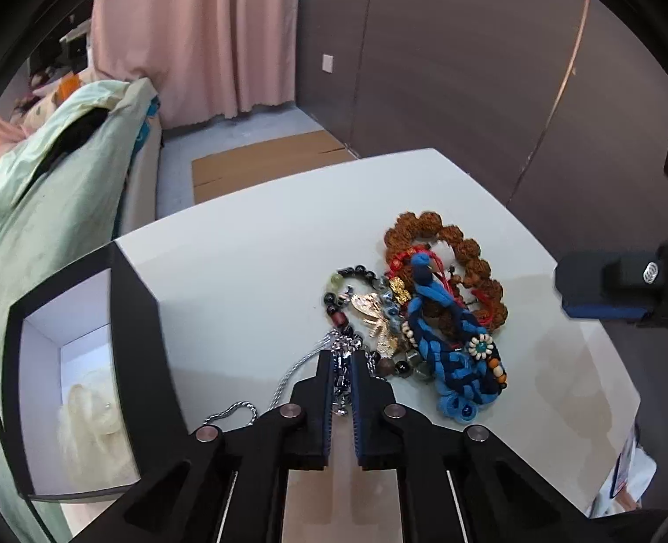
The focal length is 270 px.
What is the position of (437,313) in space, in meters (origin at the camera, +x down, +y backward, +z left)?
(0.022, -0.135, -0.055)

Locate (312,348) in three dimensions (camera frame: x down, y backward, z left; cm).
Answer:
(4.1, -14.1, 1.2)

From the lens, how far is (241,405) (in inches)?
4.68

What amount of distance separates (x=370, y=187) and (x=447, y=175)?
0.09 metres

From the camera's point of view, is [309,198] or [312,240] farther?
[309,198]

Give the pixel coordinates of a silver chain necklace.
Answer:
(294, 369)

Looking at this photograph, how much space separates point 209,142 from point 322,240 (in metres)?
1.34

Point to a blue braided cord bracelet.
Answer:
(452, 360)

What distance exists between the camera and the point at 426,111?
65.8 cm

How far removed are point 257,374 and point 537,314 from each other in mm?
193

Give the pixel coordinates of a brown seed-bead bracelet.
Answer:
(465, 254)

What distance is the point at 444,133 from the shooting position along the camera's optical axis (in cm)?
63.5

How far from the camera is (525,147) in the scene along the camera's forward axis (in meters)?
0.43

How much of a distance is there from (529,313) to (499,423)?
0.09 m

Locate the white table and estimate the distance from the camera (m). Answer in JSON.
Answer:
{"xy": [250, 263], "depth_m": 0.172}

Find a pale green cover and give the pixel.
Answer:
[52,175]

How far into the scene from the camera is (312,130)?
4.055ft

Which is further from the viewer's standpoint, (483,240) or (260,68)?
(260,68)

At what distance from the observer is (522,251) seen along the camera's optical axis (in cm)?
19.2

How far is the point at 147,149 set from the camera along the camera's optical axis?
0.71m

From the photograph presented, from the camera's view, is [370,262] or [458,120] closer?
[370,262]

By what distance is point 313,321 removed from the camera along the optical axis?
0.492 ft

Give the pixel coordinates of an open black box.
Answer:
[78, 378]
